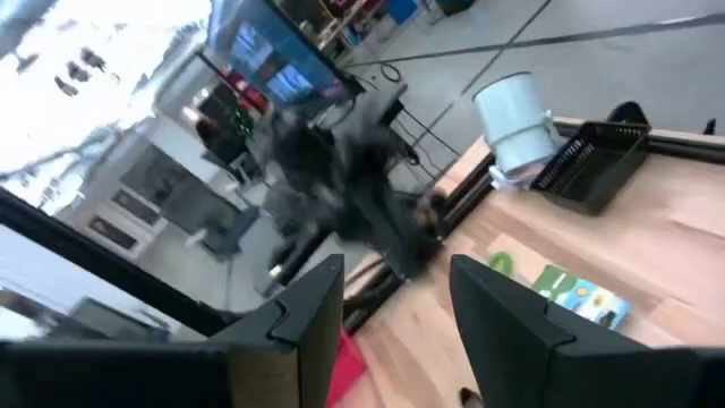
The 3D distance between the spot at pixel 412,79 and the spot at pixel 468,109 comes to 154 cm.
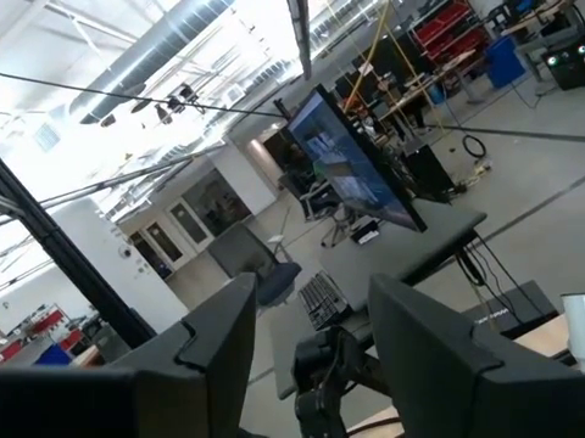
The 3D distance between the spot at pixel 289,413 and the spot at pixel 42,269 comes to 339 cm.
